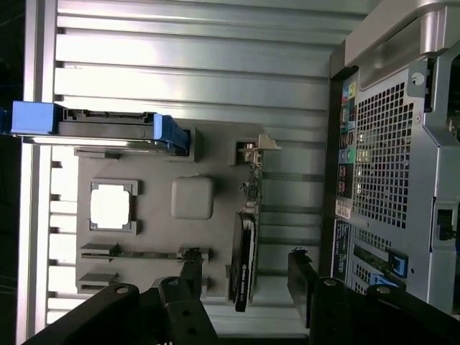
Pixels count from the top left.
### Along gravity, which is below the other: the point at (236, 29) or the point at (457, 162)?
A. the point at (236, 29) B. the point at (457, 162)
A

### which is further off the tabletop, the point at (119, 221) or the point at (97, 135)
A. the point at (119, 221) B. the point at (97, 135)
B

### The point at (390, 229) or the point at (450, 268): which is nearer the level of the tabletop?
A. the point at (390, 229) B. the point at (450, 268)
A

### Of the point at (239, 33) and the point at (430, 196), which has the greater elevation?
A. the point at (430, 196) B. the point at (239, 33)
A

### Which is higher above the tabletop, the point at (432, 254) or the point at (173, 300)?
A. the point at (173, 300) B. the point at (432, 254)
A

